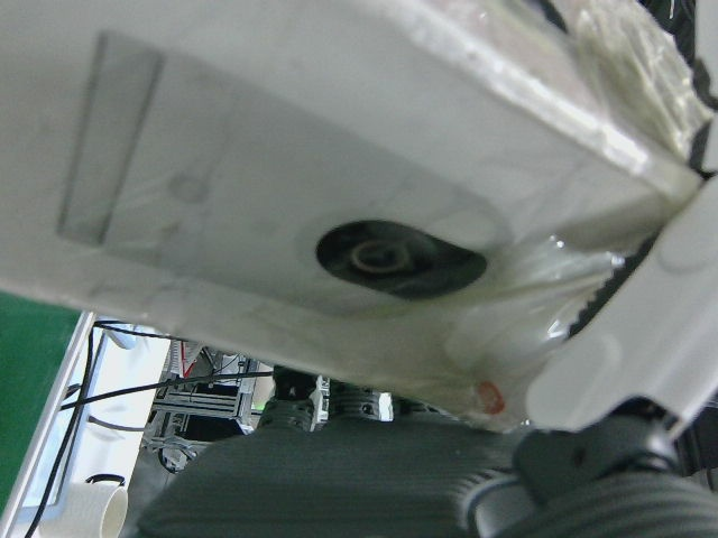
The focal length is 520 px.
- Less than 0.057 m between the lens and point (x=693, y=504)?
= no
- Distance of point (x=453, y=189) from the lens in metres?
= 0.089
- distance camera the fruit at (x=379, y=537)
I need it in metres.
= no fruit in view
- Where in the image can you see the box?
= (x=338, y=202)
